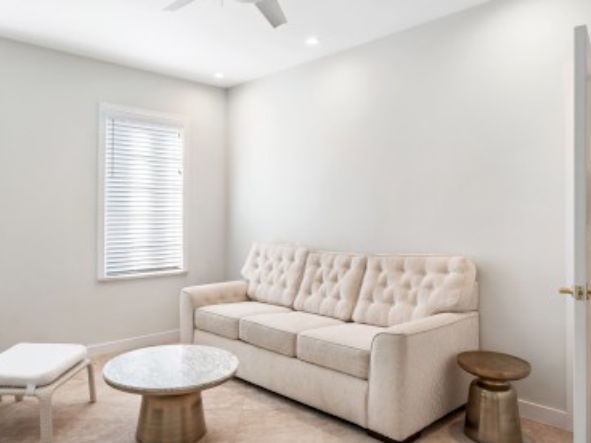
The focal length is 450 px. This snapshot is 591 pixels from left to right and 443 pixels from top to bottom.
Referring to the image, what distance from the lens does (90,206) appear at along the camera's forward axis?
4.02 meters

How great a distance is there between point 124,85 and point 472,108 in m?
3.12

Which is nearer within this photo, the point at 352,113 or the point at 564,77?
the point at 564,77

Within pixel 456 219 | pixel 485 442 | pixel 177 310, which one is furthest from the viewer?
pixel 177 310

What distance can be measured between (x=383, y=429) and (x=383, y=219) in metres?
1.74

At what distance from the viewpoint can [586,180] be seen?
6.80 feet

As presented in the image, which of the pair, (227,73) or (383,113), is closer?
(383,113)

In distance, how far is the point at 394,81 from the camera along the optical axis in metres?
3.71

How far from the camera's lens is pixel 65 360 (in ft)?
8.63

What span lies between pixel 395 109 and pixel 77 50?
279 cm

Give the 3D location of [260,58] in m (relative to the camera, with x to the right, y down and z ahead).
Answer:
(-0.34, -1.52, 4.22)

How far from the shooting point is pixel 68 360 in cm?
265

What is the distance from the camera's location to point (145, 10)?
316 cm

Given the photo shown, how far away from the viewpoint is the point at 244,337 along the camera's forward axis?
339 cm

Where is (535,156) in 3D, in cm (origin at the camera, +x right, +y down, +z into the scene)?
(151, -41, 299)

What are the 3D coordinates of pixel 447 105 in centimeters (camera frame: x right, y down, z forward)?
(109, -85, 341)

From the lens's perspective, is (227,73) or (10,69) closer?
(10,69)

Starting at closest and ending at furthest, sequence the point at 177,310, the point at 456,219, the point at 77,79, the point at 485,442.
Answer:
the point at 485,442 < the point at 456,219 < the point at 77,79 < the point at 177,310

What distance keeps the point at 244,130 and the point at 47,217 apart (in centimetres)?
224

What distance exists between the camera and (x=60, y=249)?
12.5 feet

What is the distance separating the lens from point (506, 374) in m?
2.54

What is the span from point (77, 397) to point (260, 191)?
263 cm

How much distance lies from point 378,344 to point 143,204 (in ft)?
9.49
